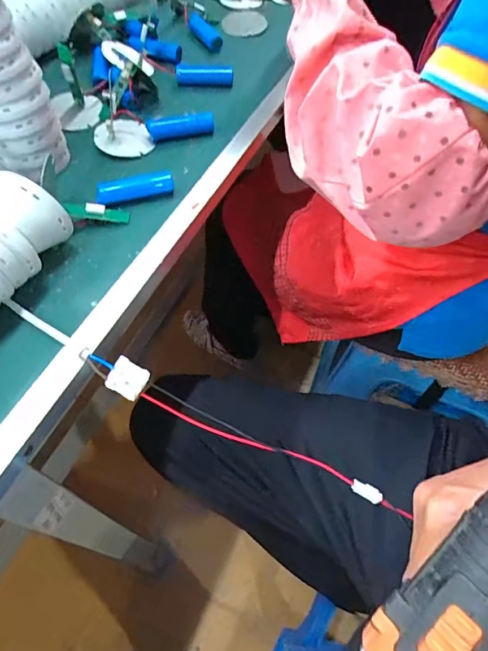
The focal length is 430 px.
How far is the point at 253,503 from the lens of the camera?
460 millimetres

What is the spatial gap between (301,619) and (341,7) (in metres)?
0.961

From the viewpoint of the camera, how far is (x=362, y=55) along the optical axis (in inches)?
12.59

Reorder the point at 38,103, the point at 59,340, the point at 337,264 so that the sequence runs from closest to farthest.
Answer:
the point at 59,340
the point at 38,103
the point at 337,264

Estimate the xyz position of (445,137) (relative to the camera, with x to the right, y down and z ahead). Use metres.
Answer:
(0.124, -0.116, 0.263)

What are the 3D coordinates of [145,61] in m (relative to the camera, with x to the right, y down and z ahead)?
(-0.120, -0.321, 0.522)

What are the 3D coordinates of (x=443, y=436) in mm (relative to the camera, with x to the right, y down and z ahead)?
(204, 114, 441)

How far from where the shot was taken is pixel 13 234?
30.0 cm

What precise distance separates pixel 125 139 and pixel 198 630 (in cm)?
86.6

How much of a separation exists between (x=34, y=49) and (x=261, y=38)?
28.7 cm

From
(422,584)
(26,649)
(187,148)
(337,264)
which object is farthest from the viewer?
(26,649)

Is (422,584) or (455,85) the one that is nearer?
(422,584)

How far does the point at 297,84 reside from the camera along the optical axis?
355mm

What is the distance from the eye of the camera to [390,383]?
663 mm

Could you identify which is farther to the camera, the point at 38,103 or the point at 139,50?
the point at 139,50

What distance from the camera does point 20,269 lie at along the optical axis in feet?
1.016

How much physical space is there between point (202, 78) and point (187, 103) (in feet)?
0.105

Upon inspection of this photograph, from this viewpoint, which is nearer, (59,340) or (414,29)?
(59,340)

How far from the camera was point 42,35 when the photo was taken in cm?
52.2

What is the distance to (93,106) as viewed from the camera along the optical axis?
18.64 inches

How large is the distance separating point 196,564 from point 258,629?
0.167 meters

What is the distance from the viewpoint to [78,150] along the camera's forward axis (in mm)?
447

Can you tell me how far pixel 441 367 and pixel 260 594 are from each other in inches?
23.40
